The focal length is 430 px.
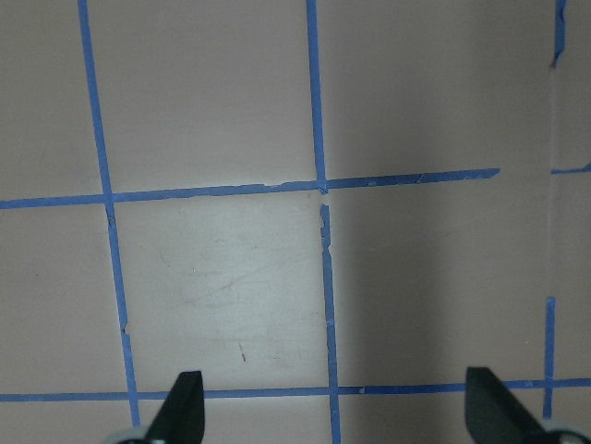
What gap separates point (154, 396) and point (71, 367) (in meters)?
0.105

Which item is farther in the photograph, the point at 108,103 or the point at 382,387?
the point at 382,387

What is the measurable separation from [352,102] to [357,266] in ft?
0.572

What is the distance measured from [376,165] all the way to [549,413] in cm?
34.6

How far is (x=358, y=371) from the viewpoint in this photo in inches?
19.42

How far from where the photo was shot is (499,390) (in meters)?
0.121

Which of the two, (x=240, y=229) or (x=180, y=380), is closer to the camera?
(x=180, y=380)

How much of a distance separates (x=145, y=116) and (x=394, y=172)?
269mm

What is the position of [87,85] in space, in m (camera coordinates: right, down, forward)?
(-0.227, -0.142, 0.454)

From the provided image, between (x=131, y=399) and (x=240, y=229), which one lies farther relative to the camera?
(x=131, y=399)

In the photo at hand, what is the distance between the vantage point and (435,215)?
45.8 cm

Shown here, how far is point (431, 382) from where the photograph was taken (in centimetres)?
49.0

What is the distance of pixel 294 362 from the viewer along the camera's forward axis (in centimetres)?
49.6

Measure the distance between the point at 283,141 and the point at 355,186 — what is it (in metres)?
0.088

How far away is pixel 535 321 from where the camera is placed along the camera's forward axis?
18.55 inches

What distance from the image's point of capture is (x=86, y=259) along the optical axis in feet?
1.603

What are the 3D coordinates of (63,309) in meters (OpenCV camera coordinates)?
(-0.279, 0.103, 0.501)

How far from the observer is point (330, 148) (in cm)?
45.1

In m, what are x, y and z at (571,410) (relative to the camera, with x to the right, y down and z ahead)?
(0.304, 0.214, 0.487)

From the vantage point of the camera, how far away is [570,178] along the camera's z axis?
442 mm

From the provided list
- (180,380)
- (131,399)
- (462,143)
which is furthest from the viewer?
(131,399)

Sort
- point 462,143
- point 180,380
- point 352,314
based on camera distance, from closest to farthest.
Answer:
point 180,380 < point 462,143 < point 352,314

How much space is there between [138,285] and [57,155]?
0.166m
